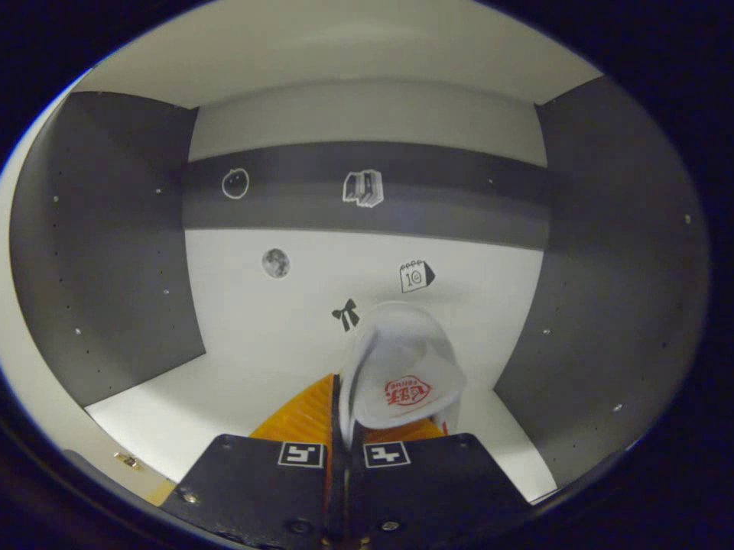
### Estimate how far point (296, 232) lies from point (249, 448) in the physical scene.
The segment joining point (249, 448) and point (296, 232) has a length of 26.3cm.

### Give me the direct distance from point (443, 445) to point (272, 205).
A straight line from point (443, 445) to point (272, 205) would be 30.4cm long.

### Checking: how far is point (272, 205) from my camera right now?
Judging by eye, point (272, 205) is 27.4cm from the camera.

### What's the range from the camera to point (249, 448)?
The distance between the lens and point (249, 448) is 5.5cm.

